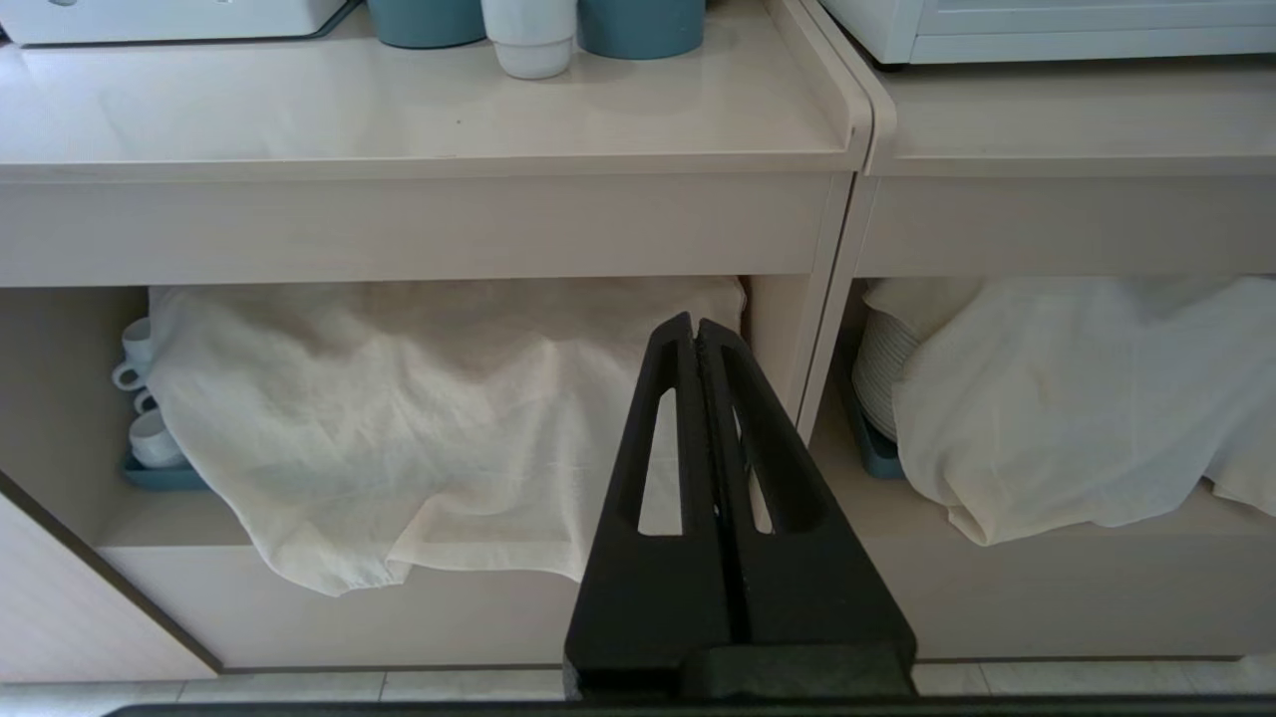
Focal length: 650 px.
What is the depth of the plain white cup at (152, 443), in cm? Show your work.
Physical size ≈ 7.0 cm
Endpoints: (138, 417), (165, 467)
Apparent size = √((165 − 138)² + (467 − 417)²) = 57 px
Depth = focal length × physical size ÷ apparent size = 650 × 7.0 ÷ 57 = 79.8 cm
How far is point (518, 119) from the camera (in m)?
0.47
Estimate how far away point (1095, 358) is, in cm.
69.4
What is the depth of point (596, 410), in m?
0.73
